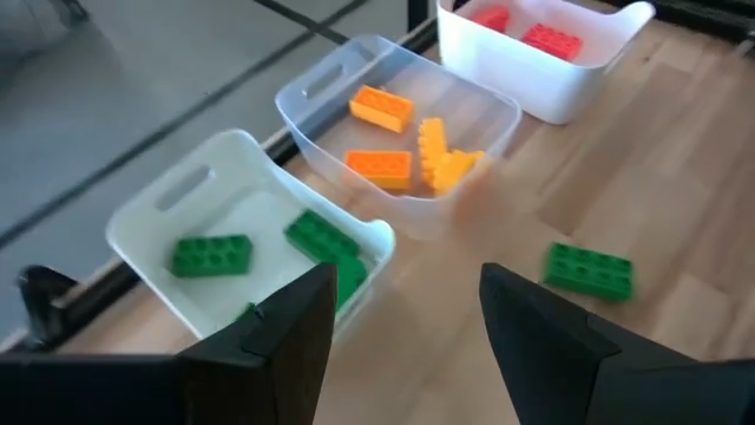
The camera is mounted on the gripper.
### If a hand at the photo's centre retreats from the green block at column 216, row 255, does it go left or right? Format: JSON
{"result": "right"}

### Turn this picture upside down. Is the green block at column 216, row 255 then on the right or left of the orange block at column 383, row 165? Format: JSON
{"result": "right"}

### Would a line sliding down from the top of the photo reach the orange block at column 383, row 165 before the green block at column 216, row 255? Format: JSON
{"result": "yes"}

